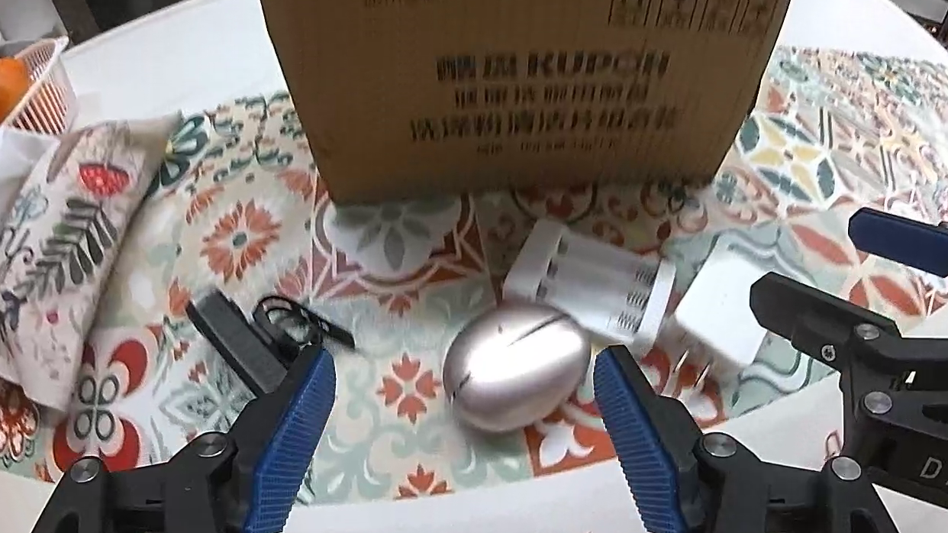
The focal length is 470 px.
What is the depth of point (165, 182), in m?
0.286
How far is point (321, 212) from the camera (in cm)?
25.8
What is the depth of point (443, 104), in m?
0.201
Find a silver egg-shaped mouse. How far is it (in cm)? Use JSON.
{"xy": [516, 365], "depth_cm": 17.4}
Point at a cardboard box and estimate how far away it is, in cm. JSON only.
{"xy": [531, 50], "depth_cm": 18.0}
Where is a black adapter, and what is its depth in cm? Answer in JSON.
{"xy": [235, 334], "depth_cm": 18.7}
